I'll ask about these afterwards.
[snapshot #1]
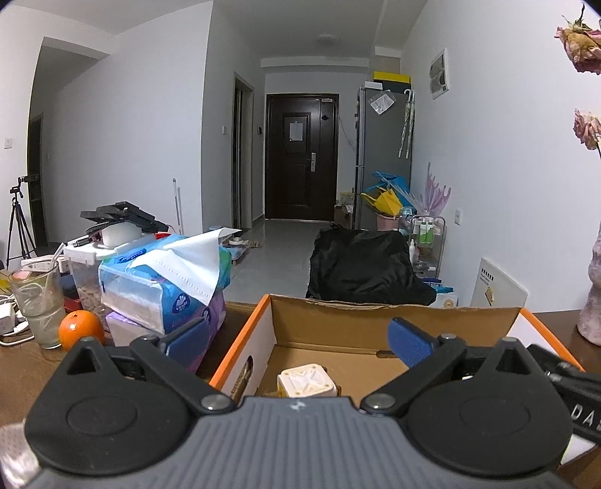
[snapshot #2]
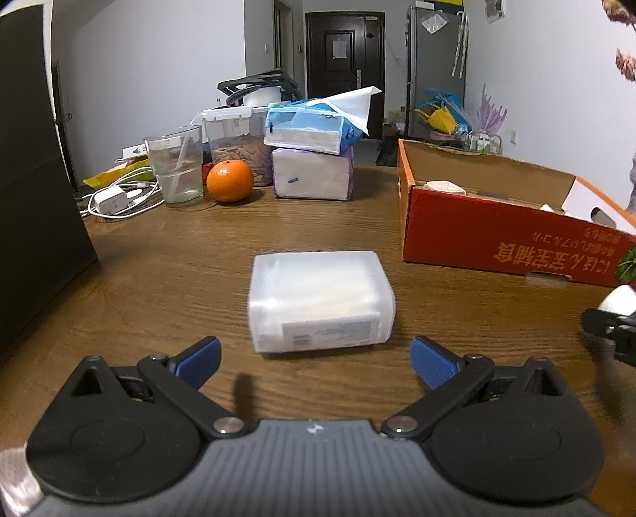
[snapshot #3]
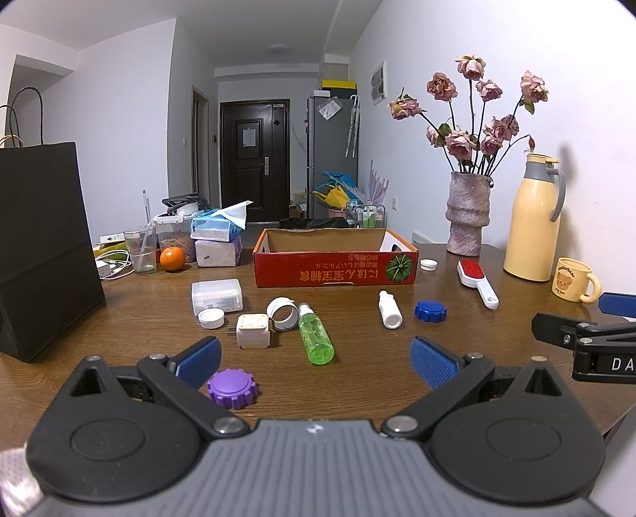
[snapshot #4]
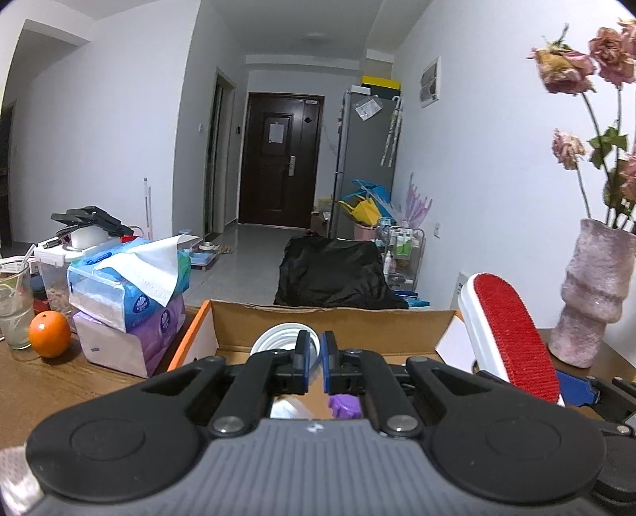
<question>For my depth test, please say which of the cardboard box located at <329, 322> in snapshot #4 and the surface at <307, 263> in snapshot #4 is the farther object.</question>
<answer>the surface at <307, 263> in snapshot #4</answer>
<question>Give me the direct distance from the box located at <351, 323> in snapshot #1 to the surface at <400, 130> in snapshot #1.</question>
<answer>274 centimetres</answer>
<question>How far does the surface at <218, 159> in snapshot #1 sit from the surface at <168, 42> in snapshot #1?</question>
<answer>142 centimetres</answer>
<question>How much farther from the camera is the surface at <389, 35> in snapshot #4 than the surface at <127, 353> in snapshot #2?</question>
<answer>225 centimetres</answer>
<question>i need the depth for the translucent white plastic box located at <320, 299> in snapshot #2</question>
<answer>16 centimetres</answer>
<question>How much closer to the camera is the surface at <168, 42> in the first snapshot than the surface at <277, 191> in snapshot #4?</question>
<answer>250 centimetres</answer>
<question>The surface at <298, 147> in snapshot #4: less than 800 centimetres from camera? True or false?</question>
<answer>true</answer>
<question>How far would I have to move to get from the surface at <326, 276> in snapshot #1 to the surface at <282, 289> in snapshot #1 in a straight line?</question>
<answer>97 centimetres</answer>
